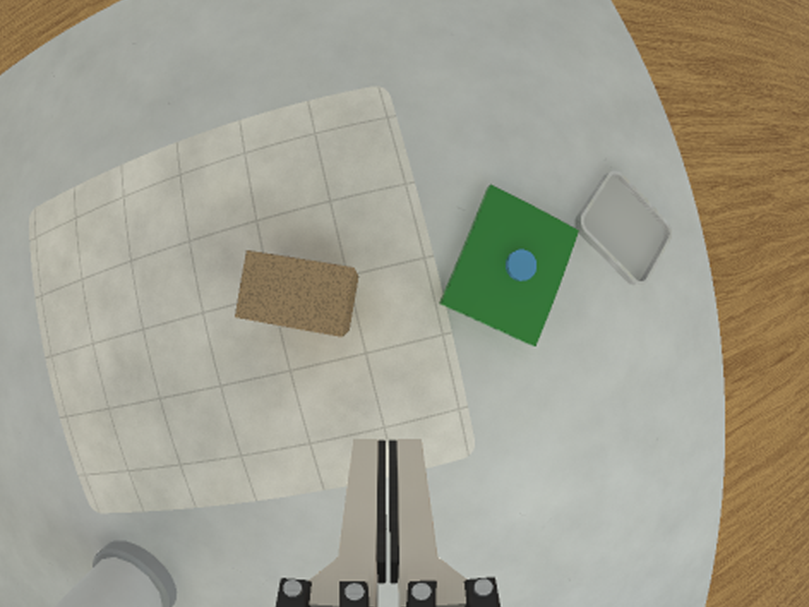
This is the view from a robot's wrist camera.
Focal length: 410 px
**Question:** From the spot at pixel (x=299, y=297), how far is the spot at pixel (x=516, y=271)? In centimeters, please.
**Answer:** 15.3 centimeters.

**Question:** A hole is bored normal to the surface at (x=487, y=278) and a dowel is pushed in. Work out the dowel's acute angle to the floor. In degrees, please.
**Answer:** 90°.

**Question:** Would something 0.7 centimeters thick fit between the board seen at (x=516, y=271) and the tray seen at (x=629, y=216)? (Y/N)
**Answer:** N.

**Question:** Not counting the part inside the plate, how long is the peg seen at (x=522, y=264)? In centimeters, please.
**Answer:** 0.6 centimeters.

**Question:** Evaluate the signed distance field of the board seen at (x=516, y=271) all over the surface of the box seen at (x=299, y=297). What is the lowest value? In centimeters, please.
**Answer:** 6.1 centimeters.

